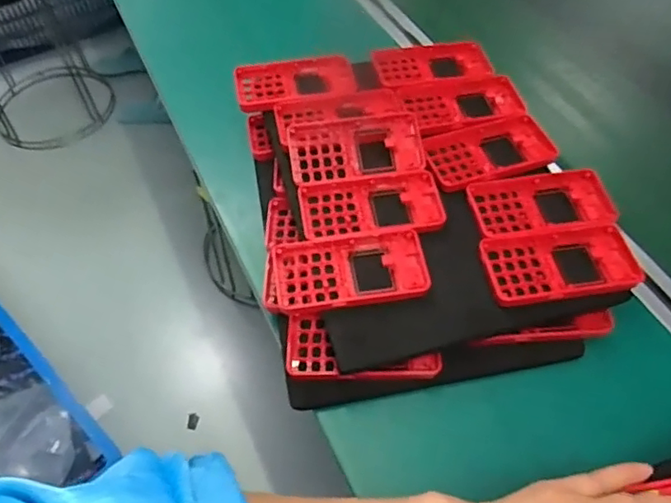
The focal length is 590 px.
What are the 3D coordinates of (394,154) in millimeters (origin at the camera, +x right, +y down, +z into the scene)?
(55, -91, 554)

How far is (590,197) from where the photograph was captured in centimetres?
53.8

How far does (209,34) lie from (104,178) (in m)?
0.583

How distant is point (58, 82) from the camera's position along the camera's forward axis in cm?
191.8

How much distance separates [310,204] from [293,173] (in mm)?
37

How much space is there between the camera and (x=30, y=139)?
70.74 inches

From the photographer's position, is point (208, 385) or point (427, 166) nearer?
point (427, 166)

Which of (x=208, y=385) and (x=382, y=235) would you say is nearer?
(x=382, y=235)

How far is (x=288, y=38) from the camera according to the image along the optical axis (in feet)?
4.978

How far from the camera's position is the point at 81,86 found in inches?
75.33

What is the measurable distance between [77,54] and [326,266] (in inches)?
74.53

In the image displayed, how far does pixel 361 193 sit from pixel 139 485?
1.008 feet

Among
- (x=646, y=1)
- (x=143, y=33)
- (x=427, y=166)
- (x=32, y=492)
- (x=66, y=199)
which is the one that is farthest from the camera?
(x=66, y=199)

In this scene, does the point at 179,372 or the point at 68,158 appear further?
the point at 68,158

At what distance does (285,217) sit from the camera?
0.570 meters

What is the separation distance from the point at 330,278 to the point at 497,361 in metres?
0.152

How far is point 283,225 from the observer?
56.9cm

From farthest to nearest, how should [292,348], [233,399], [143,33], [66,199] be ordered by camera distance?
[66,199], [143,33], [233,399], [292,348]

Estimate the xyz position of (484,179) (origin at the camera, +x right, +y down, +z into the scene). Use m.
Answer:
(0.139, -0.067, 0.550)

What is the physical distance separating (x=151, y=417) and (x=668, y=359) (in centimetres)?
104.2

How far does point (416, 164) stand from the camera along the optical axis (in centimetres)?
54.8

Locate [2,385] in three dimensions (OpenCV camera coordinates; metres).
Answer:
(-0.622, 0.250, 1.096)

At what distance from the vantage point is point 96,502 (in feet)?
0.985
